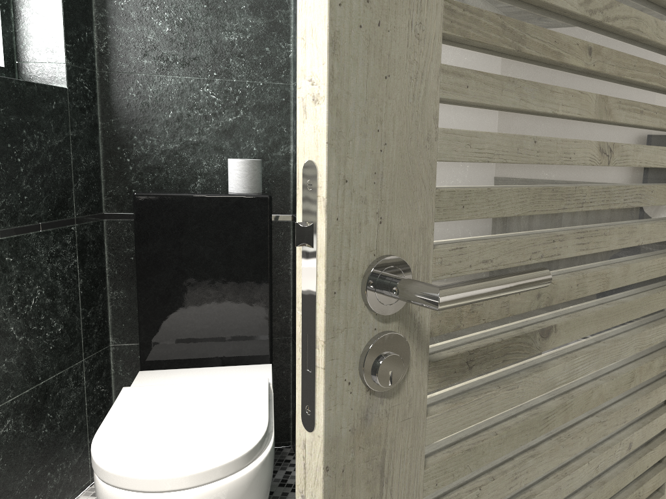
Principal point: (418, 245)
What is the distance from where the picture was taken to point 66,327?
6.84 ft

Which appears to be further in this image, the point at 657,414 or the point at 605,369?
the point at 657,414

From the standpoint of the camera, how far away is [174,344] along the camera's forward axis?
7.19 feet

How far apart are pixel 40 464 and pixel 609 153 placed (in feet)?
7.09

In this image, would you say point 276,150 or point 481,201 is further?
point 276,150

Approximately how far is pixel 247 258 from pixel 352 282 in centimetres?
176

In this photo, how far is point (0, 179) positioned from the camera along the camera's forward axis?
175 cm

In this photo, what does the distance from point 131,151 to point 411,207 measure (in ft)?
6.72

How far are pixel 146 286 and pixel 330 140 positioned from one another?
189 centimetres

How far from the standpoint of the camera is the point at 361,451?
59cm

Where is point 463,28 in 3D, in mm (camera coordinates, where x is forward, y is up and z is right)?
(606, 232, 48)

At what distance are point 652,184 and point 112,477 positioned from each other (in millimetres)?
1444

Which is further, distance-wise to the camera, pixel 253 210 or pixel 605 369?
pixel 253 210

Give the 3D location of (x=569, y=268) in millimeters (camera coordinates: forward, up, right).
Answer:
(858, -34, 228)

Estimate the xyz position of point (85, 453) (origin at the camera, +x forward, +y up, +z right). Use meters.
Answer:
(2.23, -0.82, -1.31)

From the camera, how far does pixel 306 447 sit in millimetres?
580

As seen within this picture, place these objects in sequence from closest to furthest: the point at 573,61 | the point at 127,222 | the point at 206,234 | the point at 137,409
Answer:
the point at 573,61
the point at 137,409
the point at 206,234
the point at 127,222

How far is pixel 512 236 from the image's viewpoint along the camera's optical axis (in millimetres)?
748

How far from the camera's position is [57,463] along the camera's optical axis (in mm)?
2068

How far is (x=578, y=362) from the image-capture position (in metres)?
0.88

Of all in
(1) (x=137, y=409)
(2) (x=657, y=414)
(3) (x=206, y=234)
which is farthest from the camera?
(3) (x=206, y=234)

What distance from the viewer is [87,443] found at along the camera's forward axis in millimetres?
2238

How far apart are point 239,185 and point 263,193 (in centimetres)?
9
